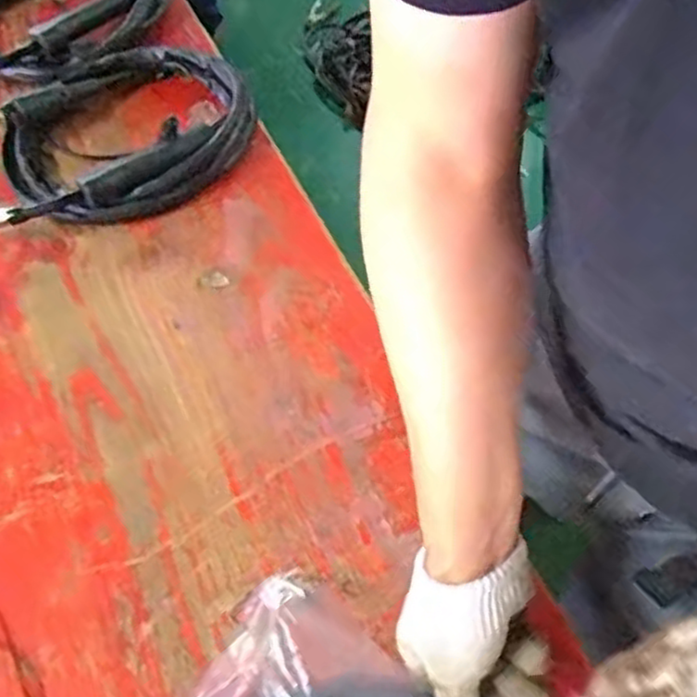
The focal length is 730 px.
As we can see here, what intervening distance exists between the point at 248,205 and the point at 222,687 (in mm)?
470

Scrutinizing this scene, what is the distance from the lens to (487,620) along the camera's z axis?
440 mm

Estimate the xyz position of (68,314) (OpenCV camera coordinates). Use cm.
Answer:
(-27.8, -3.4, 72.4)

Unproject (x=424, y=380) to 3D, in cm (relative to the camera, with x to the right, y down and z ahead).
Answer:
(4.4, 1.9, 41.7)

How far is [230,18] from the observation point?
1933 mm

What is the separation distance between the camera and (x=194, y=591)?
57.2cm

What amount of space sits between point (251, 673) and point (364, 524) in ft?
0.474

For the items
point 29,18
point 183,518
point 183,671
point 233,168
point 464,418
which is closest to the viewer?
point 464,418

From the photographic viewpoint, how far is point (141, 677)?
542 millimetres

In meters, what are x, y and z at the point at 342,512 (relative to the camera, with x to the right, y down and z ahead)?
(-0.005, 0.134, 0.595)

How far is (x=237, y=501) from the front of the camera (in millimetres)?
610

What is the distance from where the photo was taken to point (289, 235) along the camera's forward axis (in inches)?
29.47

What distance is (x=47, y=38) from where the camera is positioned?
0.853 meters

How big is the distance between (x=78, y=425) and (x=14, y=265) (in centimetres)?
20.2

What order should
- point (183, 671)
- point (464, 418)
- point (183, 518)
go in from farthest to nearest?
point (183, 518)
point (183, 671)
point (464, 418)

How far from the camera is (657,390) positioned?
1.290 feet

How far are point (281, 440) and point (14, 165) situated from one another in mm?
442

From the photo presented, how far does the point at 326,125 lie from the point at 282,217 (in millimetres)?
1098

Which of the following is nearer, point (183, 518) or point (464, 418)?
point (464, 418)

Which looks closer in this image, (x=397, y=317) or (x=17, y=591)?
(x=397, y=317)

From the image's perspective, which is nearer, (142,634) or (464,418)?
(464,418)

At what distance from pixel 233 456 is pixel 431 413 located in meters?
0.265

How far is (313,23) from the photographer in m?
2.046
